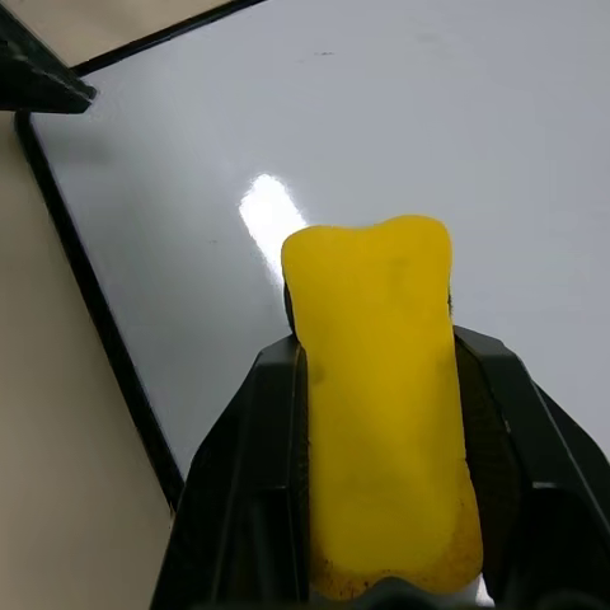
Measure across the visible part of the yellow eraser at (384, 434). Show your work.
Real size ≈ 6.2 cm
Endpoints: (366, 227), (397, 575)
Size in pixels = √((397 − 366)² + (575 − 227)²) = 349 px
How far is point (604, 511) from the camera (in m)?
0.059
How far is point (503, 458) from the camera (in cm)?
6.5
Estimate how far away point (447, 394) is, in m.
0.083
